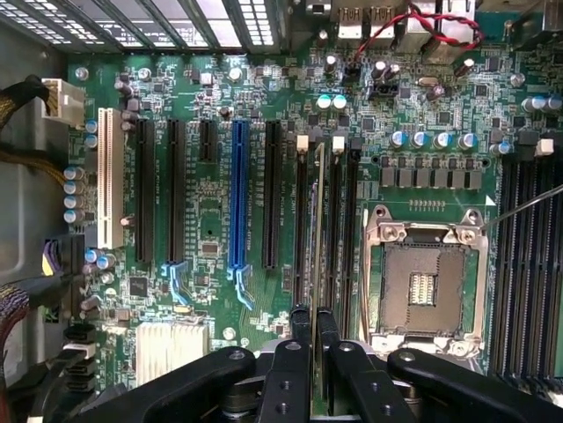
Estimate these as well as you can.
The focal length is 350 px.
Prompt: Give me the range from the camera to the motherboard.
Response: 21.2 cm

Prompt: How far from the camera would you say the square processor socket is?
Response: 21.4 cm

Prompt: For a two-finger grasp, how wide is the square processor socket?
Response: 4.8 cm

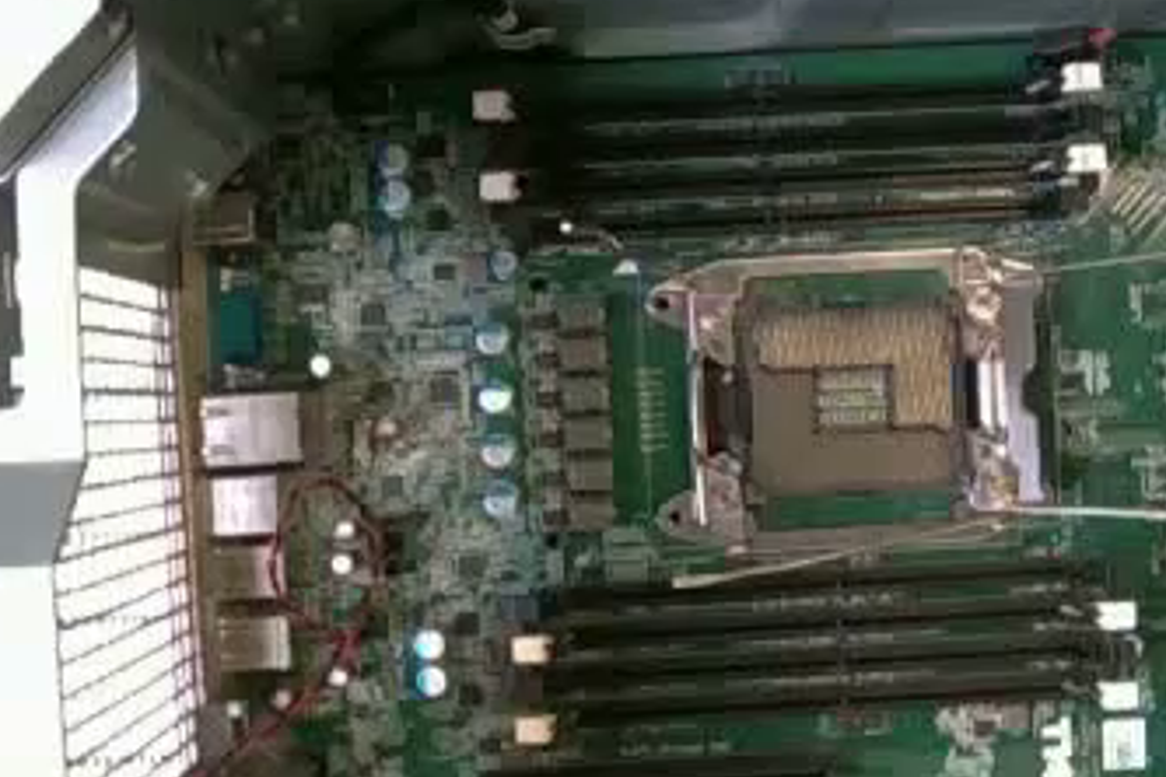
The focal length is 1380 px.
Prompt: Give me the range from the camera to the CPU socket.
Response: 35.8 cm

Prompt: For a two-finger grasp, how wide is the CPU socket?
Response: 8.5 cm

